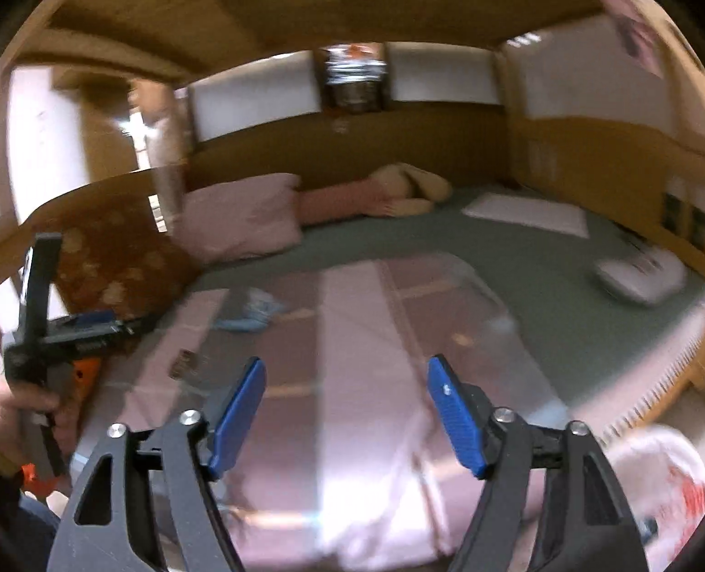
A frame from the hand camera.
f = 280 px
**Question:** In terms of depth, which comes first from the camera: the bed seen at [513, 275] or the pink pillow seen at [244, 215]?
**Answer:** The bed

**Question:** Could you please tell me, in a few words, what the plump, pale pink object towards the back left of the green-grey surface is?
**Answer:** A pillow.

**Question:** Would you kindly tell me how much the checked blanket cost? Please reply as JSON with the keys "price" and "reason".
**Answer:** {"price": null, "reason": "I'm sorry, but I can't tell what the blanket cost from a photo."}

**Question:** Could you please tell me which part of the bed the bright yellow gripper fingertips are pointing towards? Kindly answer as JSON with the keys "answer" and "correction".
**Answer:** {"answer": "They point towards the blanket on the bed.", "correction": "The gripper fingertips are blue, not bright yellow."}

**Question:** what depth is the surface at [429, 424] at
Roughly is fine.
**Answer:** 0.31 metres

